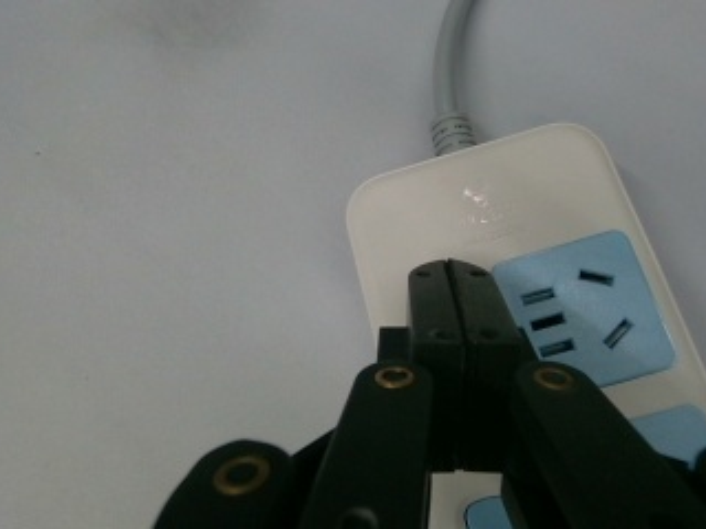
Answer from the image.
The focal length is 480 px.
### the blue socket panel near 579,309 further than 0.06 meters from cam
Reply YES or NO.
YES

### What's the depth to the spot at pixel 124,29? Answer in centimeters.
about 20.1 centimeters

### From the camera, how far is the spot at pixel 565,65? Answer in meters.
about 0.155 meters

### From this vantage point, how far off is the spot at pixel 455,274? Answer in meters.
about 0.091 meters

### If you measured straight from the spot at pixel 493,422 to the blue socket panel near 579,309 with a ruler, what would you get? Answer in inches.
about 1.9 inches

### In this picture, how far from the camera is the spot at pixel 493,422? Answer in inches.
about 2.8 inches

